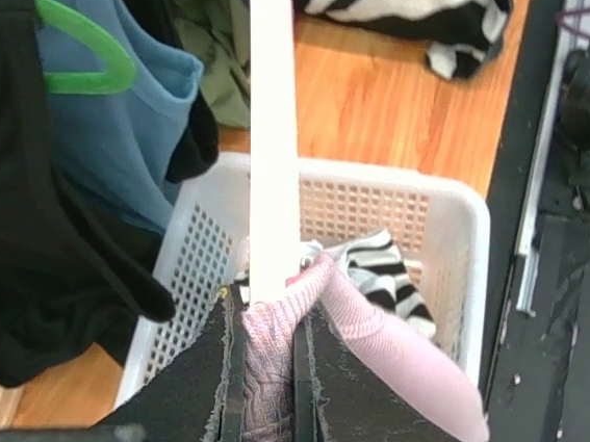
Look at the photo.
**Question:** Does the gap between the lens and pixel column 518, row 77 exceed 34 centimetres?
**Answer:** Yes

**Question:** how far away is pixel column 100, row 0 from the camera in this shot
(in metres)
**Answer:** 0.345 metres

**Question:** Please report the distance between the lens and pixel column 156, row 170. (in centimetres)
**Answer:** 52.0 centimetres

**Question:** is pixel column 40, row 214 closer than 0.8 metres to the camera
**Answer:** Yes

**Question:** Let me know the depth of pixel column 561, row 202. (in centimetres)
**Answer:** 66.6 centimetres

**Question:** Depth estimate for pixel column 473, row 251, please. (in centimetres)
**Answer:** 55.5 centimetres

